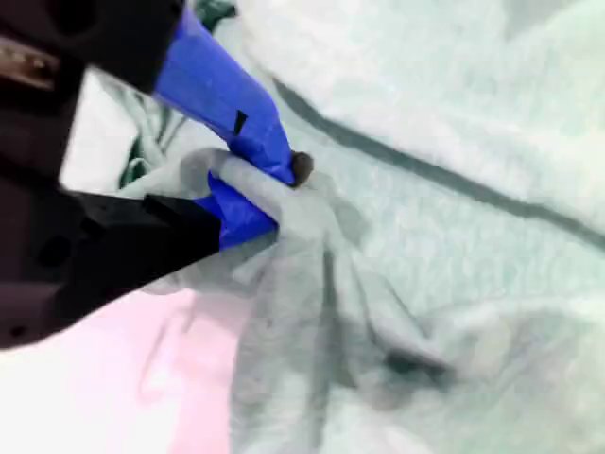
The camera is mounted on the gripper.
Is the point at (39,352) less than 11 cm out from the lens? No
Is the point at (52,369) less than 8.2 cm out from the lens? No
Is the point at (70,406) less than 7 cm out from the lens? No
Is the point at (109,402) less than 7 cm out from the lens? No
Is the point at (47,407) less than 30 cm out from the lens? Yes
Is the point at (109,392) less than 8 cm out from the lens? No
